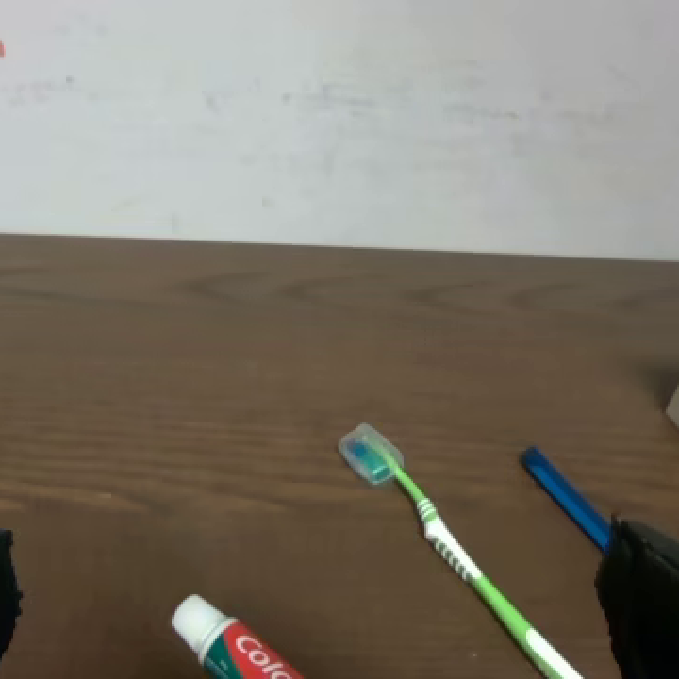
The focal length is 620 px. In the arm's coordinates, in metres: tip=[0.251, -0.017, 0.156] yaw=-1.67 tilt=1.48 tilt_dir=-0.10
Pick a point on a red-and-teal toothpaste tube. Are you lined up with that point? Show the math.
Red-and-teal toothpaste tube: at (223, 649)
Spot straight below the gripper: below the image
Offset right in the image ≈ -0.013 m
Offset up in the image ≈ 0.074 m
Image right, in the arm's axes = (cos(yaw), sin(yaw)) = (cos(-1.67), sin(-1.67)) = (-0.099, -0.995)
Image up, in the arm's axes = (-sin(yaw), cos(yaw)) = (0.995, -0.099)
Move = offset right · image right + offset up · image up = -0.013 · (-0.099, -0.995) + 0.074 · (0.995, -0.099) = (0.075, 0.006) m
Goal = tip + move = (0.251, -0.017) + (0.075, 0.006) = (0.326, -0.011) m
Distance to move = √(0.075² + 0.006²) = 0.075 m
Lined up (within 0.02 m)? 0.075 ≥ 0.02, so no
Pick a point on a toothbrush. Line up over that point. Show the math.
Toothbrush: at (374, 459)
Spot straight below the gripper: below the image
Offset right in the image ≈ 0.059 m
Offset up in the image ≈ 0.198 m
Image right, in the arm's axes = (cos(yaw), sin(yaw)) = (cos(-1.67), sin(-1.67)) = (-0.099, -0.995)
Image up, in the arm's axes = (-sin(yaw), cos(yaw)) = (0.995, -0.099)
Move = offset right · image right + offset up · image up = 0.059 · (-0.099, -0.995) + 0.198 · (0.995, -0.099) = (0.191, -0.078) m
Goal = tip + move = (0.251, -0.017) + (0.191, -0.078) = (0.442, -0.095) m
Distance to move = √(0.191² + (-0.078)²) = 0.206 m
Already lined up (within 0.02 m)? 0.206 ≥ 0.02, so no
